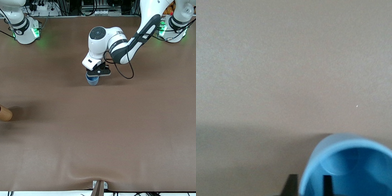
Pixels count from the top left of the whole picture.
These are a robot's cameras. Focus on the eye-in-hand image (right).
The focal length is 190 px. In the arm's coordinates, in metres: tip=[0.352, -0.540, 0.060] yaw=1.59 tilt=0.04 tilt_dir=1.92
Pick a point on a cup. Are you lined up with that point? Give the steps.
Cup: at (370, 174)
Spot straight below the gripper: (309, 193)
Offset right in the picture: about 0.062 m
Offset up in the picture: about 0.002 m
Picture right, in the arm's axes = (cos(yaw), sin(yaw)) = (cos(1.59), sin(1.59)) = (-0.019, 1.000)
Picture up, in the arm's axes = (-sin(yaw), cos(yaw)) = (-1.000, -0.019)
Move = offset right * picture right + offset up * picture up = 0.062 * (-0.019, 1.000) + 0.002 * (-1.000, -0.019) = (-0.003, 0.062) m
New position = tip + move = (0.352, -0.540) + (-0.003, 0.062) = (0.349, -0.478) m
Distance to move = sqrt((-0.003)^2 + 0.062^2) = 0.062 m
Lined up (within 0.02 m)? 0.062 >= 0.02, so no
